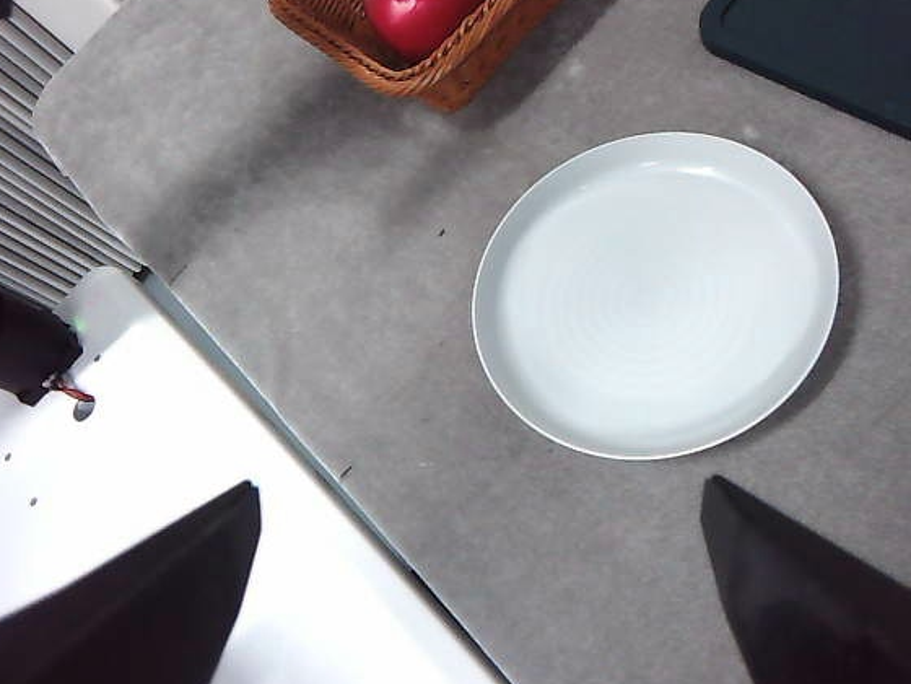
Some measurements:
### Is the arm lined up on the pale grey plate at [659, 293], give or take 5 cm? (yes/no)
no

### Ignoring left-right and up-down, how far ahead of the fingers along the gripper's pointing direction is the pale grey plate (cm)?
26.4 cm

### What's the lateral misalignment of the black tray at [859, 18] relative to the jaws (cm)?
right by 20.8 cm

### How far does the hand need to go straight ahead to be even with the black tray (cm)?
33.5 cm

### What's the gripper-frame vertical offset between the gripper's line and the black tray (cm)?
up by 8.3 cm

